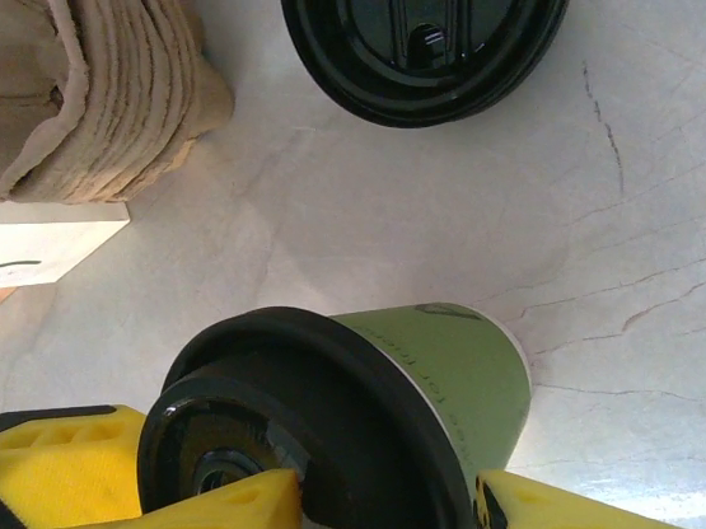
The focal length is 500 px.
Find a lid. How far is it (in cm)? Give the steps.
Location: (402, 62)
Endpoints: (304, 63), (536, 63)
Size in the image = 536 - 304 = 232 px
Actual size ~ 7.6 cm
Distance = focal length * actual size / size in the image = 500 * 7.6 / 232 = 16.4 cm
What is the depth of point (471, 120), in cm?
18.8
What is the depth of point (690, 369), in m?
0.163
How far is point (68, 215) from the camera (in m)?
0.274
